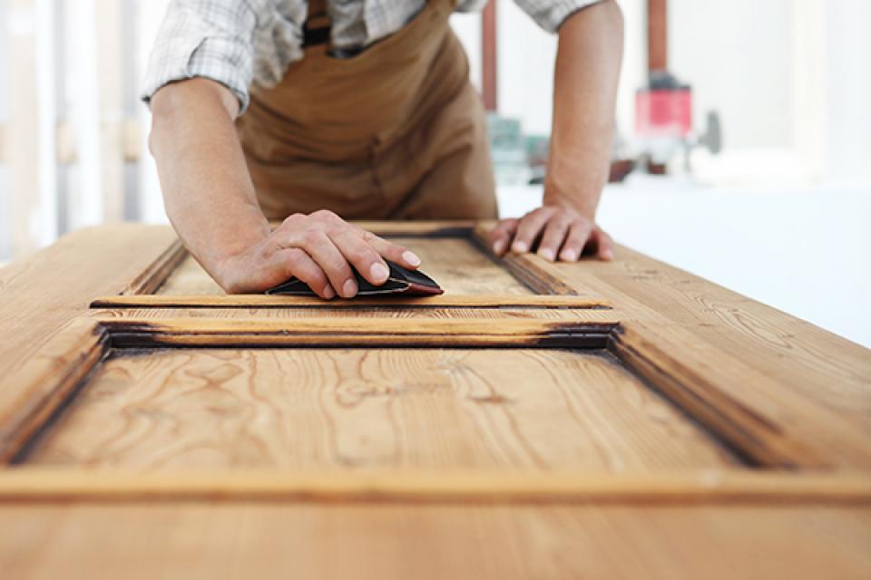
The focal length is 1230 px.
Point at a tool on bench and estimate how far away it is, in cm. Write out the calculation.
Position in the image: (367, 289)
Opposite edges: (266, 291), (436, 284)
Size in the image = √((436 - 266)² + (291 - 284)²) = 170 px
Actual size ≈ 13.5 cm
Distance from the camera = focal length · actual size / size in the image = 1230 · 13.5 / 170 = 97.7 cm
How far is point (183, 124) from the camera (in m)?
1.122
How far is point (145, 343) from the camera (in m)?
0.885
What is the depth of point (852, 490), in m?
0.645
